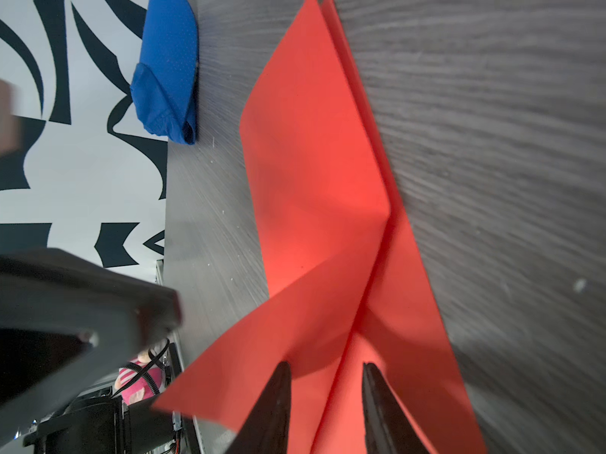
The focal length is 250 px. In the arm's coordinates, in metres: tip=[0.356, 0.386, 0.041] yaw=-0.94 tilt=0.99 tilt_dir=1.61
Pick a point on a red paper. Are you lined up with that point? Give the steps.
Red paper: pixel (348, 311)
Where the gripper would land if it went straight down: (357, 360)
Gap right in the picture ≈ 0.003 m
Gap up in the picture ≈ 0.020 m
Picture right, in the arm's axes = (cos(yaw), sin(yaw)) = (cos(-0.94), sin(-0.94)) = (0.590, -0.808)
Picture up, in the arm's axes = (-sin(yaw), cos(yaw)) = (0.808, 0.590)
Move = gap right · picture right + gap up · picture up = 0.003 · (0.590, -0.808) + 0.020 · (0.808, 0.590) = (0.018, 0.009) m
New position = tip + move = (0.356, 0.386) + (0.018, 0.009) = (0.374, 0.395) m
Distance to move = √(0.018² + 0.009²) = 0.02012 m
Lined up (within 0.02 m)? 0.02012 ≥ 0.02, so no
